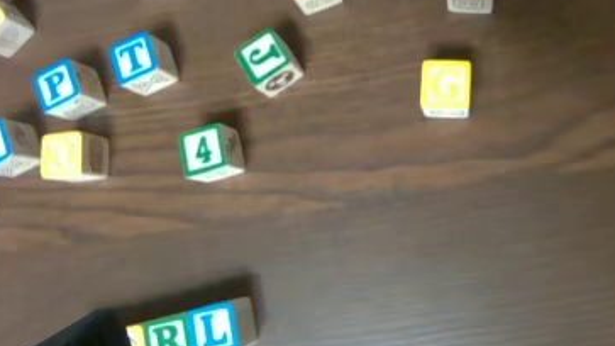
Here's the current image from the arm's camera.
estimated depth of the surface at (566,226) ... 0.325 m
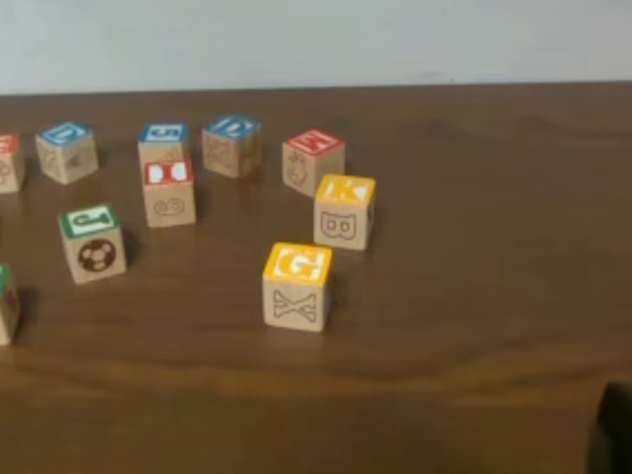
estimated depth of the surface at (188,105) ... 0.584 m
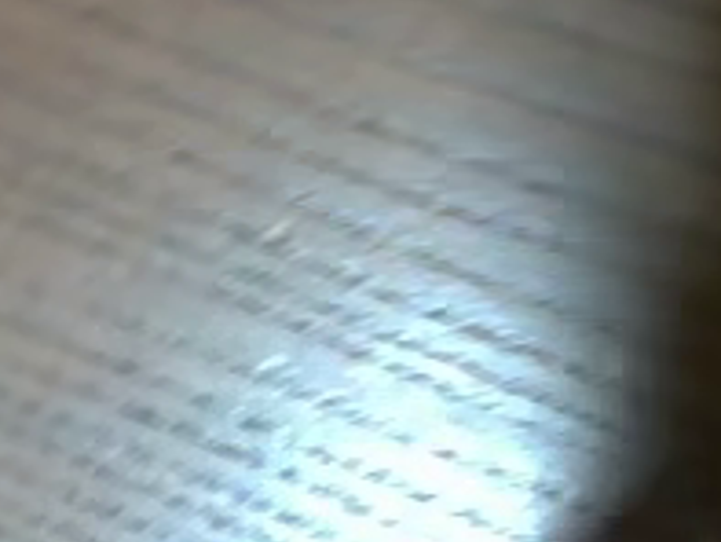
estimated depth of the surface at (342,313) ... 0.102 m
